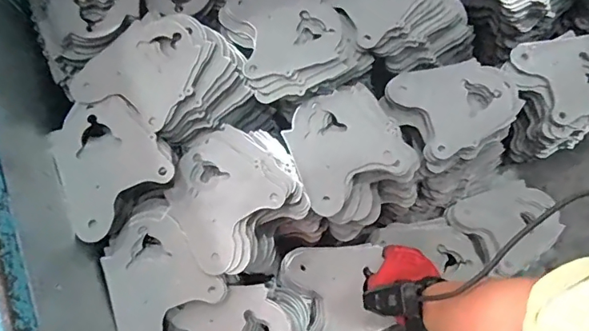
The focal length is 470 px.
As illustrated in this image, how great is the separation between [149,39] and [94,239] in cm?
27.2

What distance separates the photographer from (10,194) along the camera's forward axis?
45.6 cm

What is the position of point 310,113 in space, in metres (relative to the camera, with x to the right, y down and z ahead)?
(0.022, -0.072, 0.645)

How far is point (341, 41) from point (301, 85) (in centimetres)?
8.6

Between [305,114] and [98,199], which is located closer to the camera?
[98,199]

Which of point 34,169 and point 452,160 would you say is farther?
point 452,160

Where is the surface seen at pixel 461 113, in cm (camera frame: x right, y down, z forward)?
(23.3, -7.2, 65.9)

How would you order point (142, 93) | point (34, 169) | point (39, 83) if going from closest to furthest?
point (34, 169), point (142, 93), point (39, 83)

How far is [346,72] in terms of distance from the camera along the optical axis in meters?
0.635

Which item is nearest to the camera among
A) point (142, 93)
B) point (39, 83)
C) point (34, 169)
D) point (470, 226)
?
point (34, 169)

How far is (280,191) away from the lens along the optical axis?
0.577 meters

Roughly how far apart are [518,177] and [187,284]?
0.586 metres

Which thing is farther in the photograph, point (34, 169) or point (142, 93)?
point (142, 93)

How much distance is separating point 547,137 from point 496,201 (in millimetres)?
130

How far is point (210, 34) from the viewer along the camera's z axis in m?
0.625

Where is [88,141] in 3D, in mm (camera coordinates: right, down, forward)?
(-260, -31, 595)

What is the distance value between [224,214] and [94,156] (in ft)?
0.581

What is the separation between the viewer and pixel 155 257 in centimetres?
58.6

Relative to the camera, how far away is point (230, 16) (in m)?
0.676

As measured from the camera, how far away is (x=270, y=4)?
681 millimetres

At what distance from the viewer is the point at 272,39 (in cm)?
65.4

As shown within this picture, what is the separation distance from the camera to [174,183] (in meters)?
0.614

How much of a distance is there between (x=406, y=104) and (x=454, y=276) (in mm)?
271
